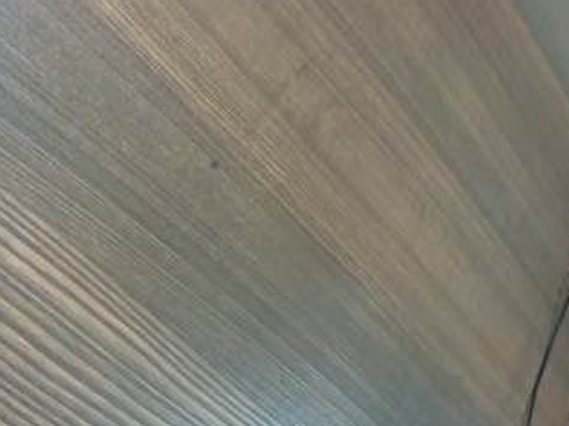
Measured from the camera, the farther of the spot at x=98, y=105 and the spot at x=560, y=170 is the spot at x=560, y=170.
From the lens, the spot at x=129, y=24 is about 0.36 m away.
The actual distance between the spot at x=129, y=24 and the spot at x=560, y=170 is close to 0.50 m.
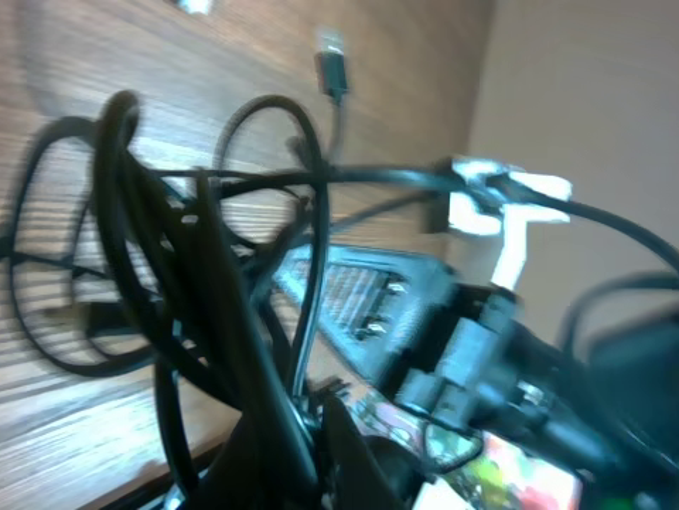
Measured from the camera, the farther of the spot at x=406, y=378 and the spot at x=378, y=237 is the spot at x=378, y=237.
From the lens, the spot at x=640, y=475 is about 0.23 m away.
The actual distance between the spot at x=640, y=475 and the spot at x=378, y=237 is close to 0.45 m.
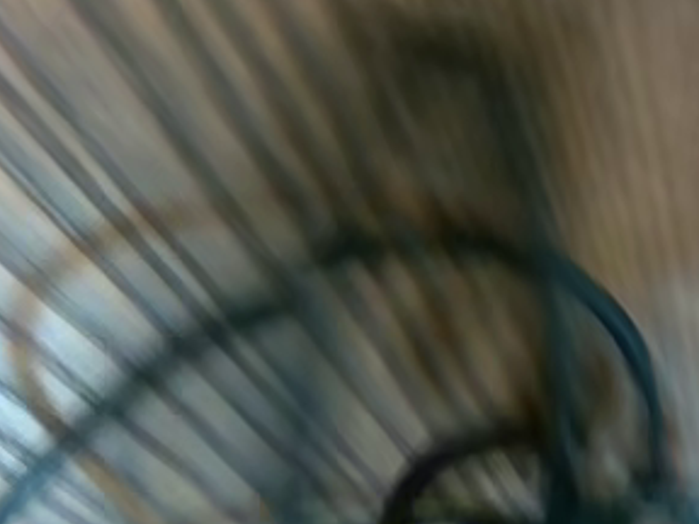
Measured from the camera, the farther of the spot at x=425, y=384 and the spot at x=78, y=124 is the spot at x=425, y=384.
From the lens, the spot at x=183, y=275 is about 0.10 m away.
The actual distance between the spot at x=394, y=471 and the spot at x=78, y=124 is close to 0.08 m.
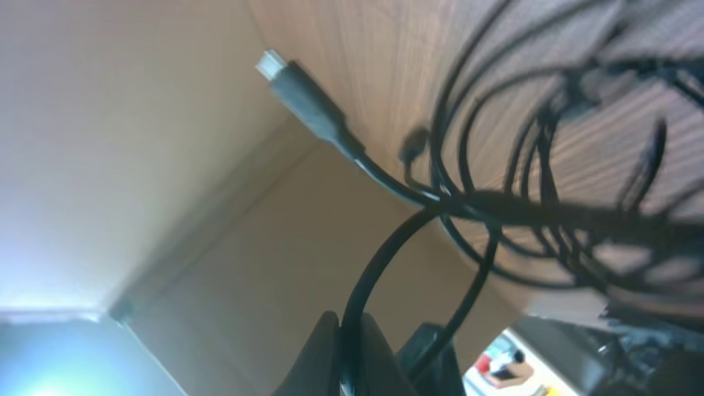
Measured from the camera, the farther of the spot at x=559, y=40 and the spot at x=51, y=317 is the spot at x=51, y=317.
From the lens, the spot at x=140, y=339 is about 0.96 m away.
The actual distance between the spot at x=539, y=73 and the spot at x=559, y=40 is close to 0.03 m.
